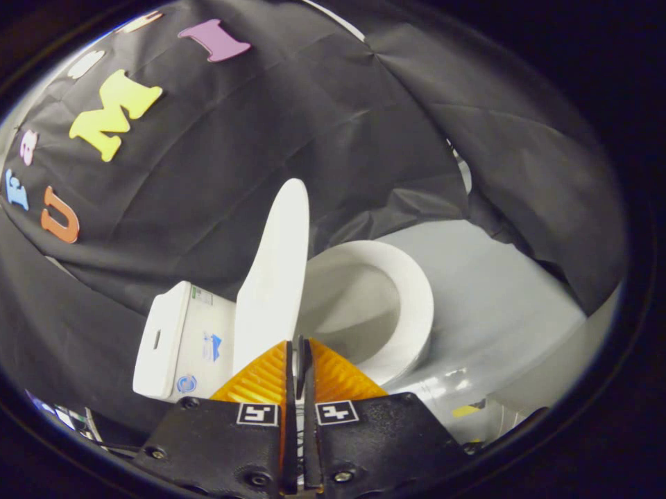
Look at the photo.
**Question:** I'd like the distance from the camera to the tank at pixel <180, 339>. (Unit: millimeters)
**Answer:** It's about 358 millimeters away.

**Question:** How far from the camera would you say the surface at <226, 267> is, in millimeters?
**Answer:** The camera is 1094 millimeters from the surface at <226, 267>.

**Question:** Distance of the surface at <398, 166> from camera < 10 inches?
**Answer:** No.

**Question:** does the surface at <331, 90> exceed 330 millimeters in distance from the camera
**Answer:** Yes.

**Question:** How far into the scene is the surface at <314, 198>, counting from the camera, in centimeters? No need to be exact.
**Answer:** The camera is 95 centimeters from the surface at <314, 198>.

